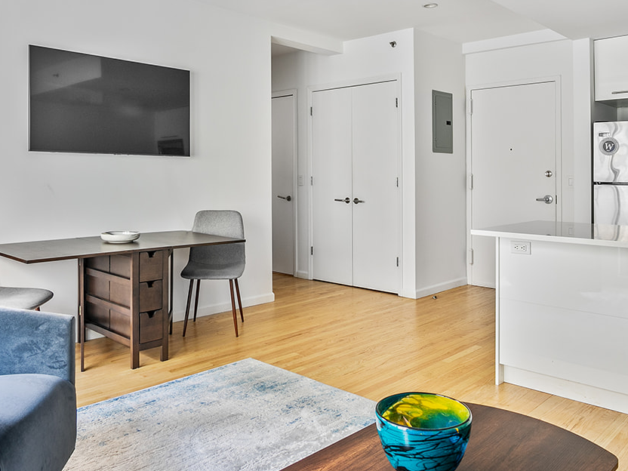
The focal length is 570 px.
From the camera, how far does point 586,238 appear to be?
2817 mm

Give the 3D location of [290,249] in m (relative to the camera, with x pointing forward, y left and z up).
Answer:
(6.57, 0.27, -0.14)

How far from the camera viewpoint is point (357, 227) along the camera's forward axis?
19.1 feet

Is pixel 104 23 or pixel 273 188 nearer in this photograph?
pixel 104 23

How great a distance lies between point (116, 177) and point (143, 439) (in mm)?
2108

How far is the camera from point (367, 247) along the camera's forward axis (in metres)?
5.75

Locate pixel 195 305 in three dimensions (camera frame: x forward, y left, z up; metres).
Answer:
(4.36, 0.88, -0.50)

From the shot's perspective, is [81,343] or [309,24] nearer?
[81,343]

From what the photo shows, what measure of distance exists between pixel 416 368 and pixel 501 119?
3129 mm

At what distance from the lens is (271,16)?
16.0 ft

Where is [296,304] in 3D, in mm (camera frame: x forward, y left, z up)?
(5123, 153, -589)

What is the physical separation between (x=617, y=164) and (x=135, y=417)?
13.4ft

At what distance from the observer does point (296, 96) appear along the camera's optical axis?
6267 millimetres

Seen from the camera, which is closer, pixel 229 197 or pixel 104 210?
pixel 104 210

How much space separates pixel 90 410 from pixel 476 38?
477cm

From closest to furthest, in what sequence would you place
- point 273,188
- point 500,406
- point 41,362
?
point 41,362 < point 500,406 < point 273,188

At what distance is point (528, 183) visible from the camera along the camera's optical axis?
17.9 feet

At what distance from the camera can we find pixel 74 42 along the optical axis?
12.4ft

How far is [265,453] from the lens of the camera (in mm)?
2450

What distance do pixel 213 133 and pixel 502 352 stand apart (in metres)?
2.76

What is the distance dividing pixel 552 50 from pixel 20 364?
4970 millimetres

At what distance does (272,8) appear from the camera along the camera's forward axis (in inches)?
181

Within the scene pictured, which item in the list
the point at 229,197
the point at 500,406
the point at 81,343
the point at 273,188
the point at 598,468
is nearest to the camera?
the point at 598,468
